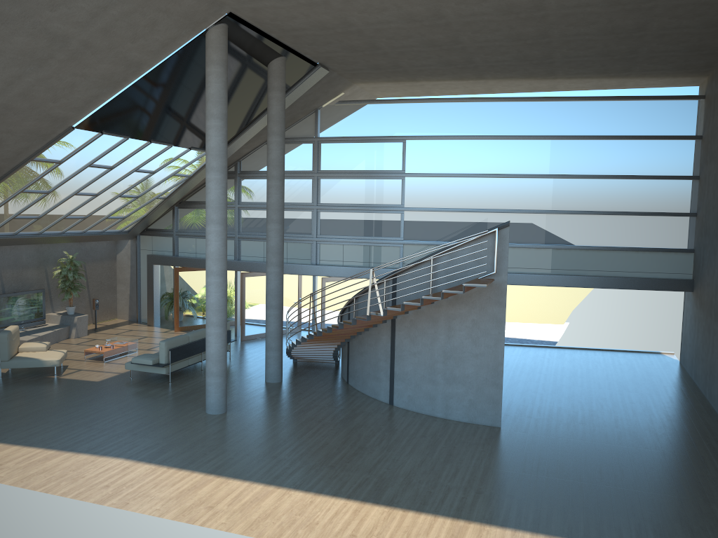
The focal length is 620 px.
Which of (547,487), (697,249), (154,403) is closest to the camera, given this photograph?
(547,487)

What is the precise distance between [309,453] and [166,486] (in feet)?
7.25

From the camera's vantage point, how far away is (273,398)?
12.4m

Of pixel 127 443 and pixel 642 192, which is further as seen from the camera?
pixel 642 192

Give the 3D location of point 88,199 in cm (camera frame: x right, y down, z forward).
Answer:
(-677, -175, 1557)

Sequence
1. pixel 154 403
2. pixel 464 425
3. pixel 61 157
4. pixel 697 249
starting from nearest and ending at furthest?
pixel 464 425
pixel 154 403
pixel 61 157
pixel 697 249

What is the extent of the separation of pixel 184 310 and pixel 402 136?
8.50 meters

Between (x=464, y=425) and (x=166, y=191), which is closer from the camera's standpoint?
(x=464, y=425)

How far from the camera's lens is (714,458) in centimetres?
975

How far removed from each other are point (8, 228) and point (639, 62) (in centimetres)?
1510

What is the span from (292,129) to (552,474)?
11.7m

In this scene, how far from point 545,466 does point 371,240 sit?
28.5 feet

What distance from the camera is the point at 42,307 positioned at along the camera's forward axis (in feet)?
57.3

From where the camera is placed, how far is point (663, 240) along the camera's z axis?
15463 millimetres

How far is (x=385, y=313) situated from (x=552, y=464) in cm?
349

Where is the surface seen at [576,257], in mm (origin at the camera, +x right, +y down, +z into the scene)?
(5524, -294, 15777)

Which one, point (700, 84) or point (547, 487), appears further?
point (700, 84)

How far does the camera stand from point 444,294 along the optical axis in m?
9.99

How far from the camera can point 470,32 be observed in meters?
11.6

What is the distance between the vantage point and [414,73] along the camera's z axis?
49.3 ft

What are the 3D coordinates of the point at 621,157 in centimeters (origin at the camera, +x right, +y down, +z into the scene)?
(651, -276, 1542)

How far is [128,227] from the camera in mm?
19157

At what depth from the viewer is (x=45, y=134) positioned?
11.7 m
